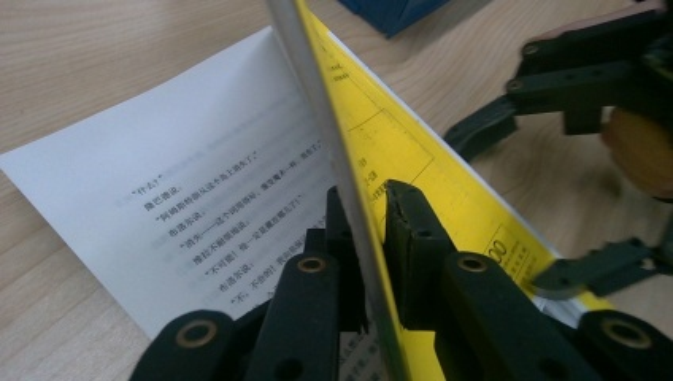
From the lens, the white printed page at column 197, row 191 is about 13.4 cm away.
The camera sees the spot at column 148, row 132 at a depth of 14.9 cm.
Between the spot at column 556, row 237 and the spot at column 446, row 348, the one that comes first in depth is the spot at column 446, row 348.
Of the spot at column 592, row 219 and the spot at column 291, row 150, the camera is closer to the spot at column 291, row 150.
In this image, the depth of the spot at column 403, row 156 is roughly 16.6 cm.
